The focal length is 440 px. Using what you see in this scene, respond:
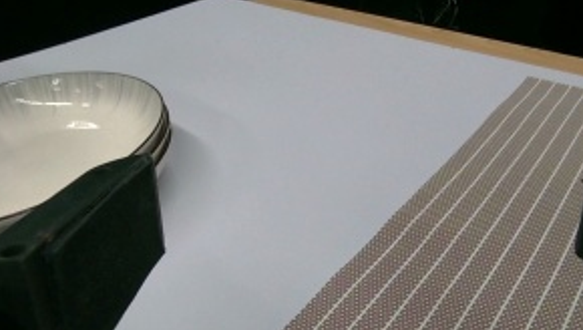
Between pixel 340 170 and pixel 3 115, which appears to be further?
pixel 3 115

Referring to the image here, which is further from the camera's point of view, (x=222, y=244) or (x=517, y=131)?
(x=517, y=131)

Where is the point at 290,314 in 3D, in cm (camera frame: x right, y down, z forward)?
(0.0, 7.2, 21.2)

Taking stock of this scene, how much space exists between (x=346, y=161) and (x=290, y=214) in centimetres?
6.3

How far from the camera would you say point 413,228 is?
0.810ft

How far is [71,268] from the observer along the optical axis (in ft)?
0.210

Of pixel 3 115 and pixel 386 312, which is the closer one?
pixel 386 312

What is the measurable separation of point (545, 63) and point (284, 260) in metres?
0.373

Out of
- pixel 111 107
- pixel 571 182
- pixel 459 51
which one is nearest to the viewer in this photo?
pixel 571 182

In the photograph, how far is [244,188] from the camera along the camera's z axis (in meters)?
0.293

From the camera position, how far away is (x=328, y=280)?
226mm

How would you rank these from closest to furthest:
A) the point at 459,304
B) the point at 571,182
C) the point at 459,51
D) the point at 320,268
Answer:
the point at 459,304 → the point at 320,268 → the point at 571,182 → the point at 459,51

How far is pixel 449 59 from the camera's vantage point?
16.79 inches

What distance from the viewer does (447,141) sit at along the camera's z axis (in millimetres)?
312

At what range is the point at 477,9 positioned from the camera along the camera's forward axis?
5.725 feet

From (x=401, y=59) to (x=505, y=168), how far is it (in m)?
0.194

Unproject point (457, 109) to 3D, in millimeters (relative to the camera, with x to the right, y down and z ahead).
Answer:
(136, -45, 347)

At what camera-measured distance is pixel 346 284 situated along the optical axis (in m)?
0.221

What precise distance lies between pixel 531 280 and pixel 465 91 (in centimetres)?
20.5

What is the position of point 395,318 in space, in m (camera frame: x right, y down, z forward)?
(0.048, 0.072, 0.202)

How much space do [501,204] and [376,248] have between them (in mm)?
84

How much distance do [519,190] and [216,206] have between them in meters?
0.191

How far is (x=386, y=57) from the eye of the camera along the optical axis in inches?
17.53
